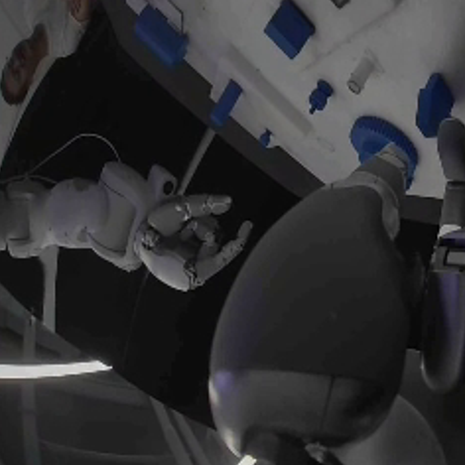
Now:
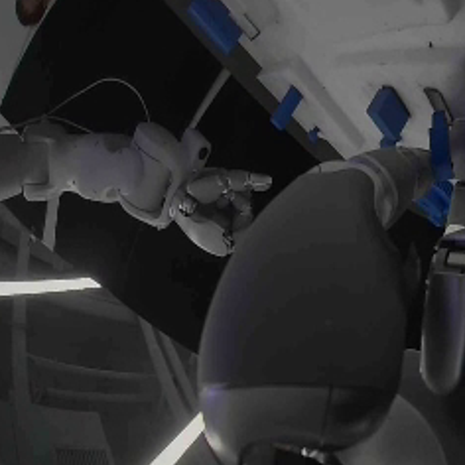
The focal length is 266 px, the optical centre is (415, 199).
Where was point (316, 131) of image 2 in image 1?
[267, 135]
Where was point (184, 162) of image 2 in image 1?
[149, 197]
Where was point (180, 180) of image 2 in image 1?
[143, 214]
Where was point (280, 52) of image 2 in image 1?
[217, 47]
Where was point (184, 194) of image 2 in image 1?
[146, 226]
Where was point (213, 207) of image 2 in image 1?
[177, 239]
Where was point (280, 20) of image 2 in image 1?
[205, 4]
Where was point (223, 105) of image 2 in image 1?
[209, 166]
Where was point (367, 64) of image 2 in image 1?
out of view
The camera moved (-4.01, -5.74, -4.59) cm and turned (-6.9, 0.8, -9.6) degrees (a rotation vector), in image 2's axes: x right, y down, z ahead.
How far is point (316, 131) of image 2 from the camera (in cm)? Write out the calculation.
In image 1: (267, 135)
Lens distortion: too large to triangulate
Depth ≈ 31.8 cm
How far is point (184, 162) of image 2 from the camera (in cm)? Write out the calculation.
In image 1: (149, 197)
Lens distortion: too large to triangulate
Depth ≈ 29.6 cm
